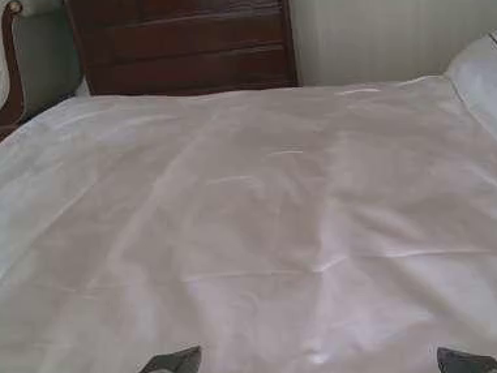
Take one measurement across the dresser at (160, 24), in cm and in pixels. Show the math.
True size ≈ 113.1 cm
Opposite edges: (73, 32), (290, 14)
Size in pixels = √((290 - 73)² + (32 - 14)²) = 218 px
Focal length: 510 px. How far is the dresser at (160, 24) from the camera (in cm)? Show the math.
Depth = focal length · true size / size in pixels = 510 · 113.1 / 218 = 264.6 cm
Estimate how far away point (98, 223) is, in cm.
71.0
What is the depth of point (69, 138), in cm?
107.3
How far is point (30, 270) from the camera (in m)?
0.62
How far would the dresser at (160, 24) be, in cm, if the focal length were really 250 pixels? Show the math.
Depth = focal length · true size / size in pixels = 250 · 113.1 / 218 = 129.7 cm
